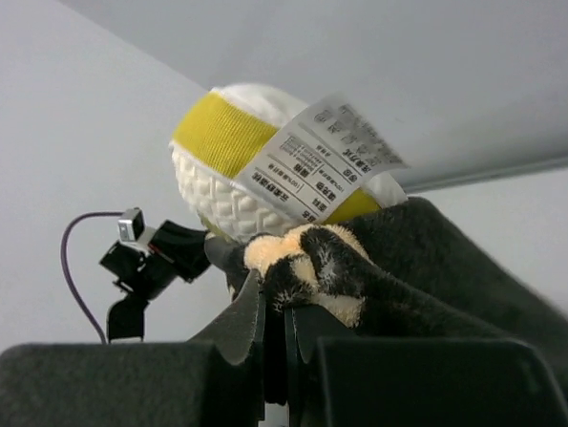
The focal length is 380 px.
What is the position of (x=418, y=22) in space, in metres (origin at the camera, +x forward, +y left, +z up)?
(0.562, -0.202, 0.287)

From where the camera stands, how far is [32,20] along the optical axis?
2.706 ft

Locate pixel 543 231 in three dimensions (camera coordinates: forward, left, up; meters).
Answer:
(0.642, -0.447, -0.031)

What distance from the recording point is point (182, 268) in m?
0.618

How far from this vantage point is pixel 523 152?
2.429ft

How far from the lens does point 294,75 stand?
0.797m

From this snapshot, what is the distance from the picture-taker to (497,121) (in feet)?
2.274

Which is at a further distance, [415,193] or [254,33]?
[415,193]

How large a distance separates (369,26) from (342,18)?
47mm

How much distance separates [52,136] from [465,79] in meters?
0.860

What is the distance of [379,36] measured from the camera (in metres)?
0.615

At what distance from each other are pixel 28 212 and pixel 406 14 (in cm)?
84.9

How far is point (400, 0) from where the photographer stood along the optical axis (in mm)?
539

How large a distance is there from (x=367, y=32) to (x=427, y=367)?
672mm

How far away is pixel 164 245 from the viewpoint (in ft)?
1.983

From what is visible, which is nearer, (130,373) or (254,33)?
(130,373)

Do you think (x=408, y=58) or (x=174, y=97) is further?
(x=174, y=97)

